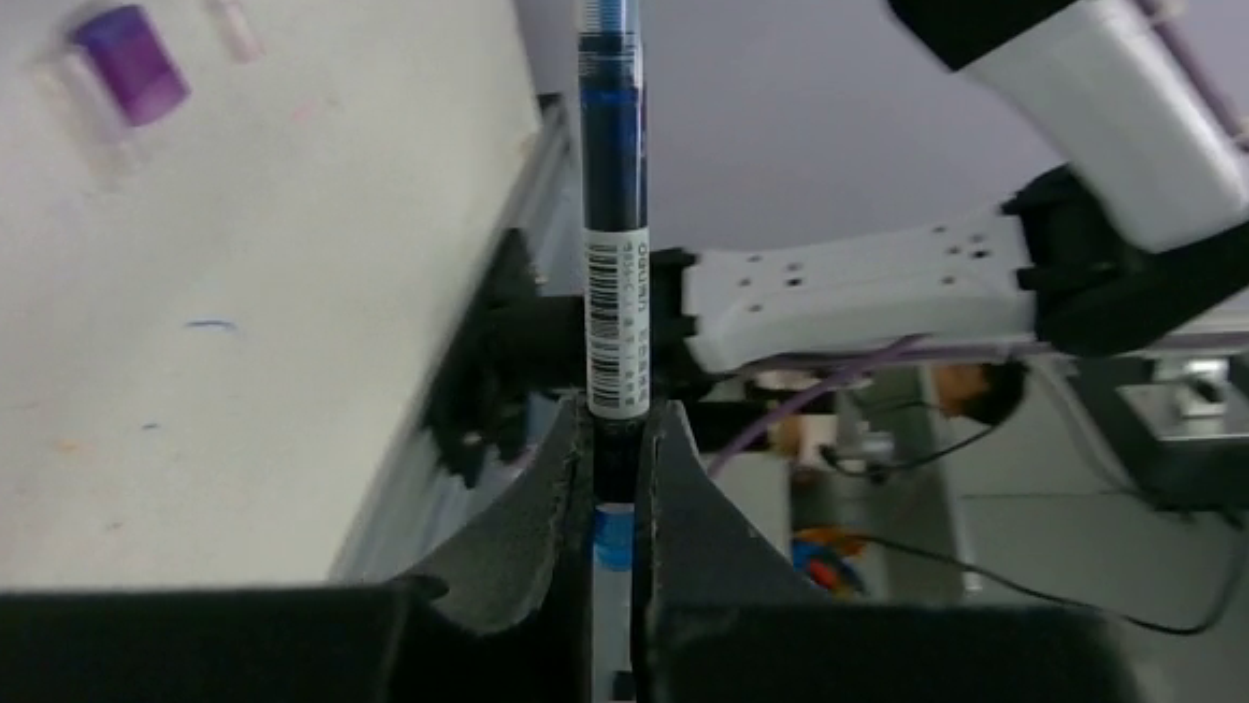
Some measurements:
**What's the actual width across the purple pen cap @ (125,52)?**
Just about 2.2 cm.

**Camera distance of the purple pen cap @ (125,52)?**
Somewhere near 25.9 cm.

